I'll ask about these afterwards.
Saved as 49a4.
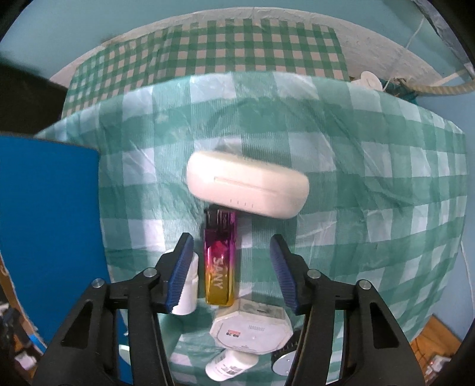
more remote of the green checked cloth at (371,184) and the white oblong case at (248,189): the green checked cloth
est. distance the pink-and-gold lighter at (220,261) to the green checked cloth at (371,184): 134 mm
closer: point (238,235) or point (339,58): point (238,235)
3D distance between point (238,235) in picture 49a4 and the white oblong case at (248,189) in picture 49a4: 51 mm
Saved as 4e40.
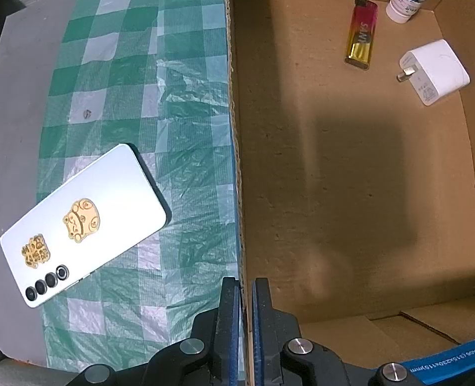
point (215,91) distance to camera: 234 mm
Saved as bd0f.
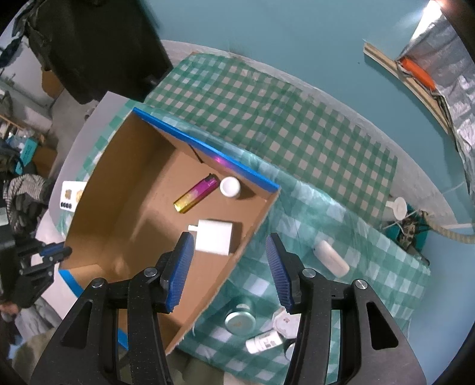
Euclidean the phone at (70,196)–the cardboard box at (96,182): 218 mm
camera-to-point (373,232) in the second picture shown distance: 219 mm
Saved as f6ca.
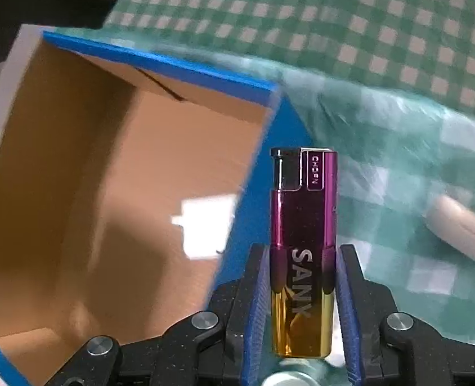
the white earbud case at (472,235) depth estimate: 187 mm
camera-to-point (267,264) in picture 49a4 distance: 131 mm
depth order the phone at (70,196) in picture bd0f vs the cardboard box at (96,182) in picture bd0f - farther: the phone
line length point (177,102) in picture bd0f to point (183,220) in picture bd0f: 645 mm
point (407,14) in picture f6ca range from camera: 548 mm
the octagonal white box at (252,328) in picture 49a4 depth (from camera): 114 mm
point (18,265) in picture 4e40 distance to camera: 216 mm
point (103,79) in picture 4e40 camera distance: 238 mm
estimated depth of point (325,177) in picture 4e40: 224 mm
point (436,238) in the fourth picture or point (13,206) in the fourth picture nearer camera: point (436,238) in the fourth picture
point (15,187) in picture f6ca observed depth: 273 mm
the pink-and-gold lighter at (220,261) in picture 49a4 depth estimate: 124 mm
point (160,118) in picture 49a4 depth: 132 mm
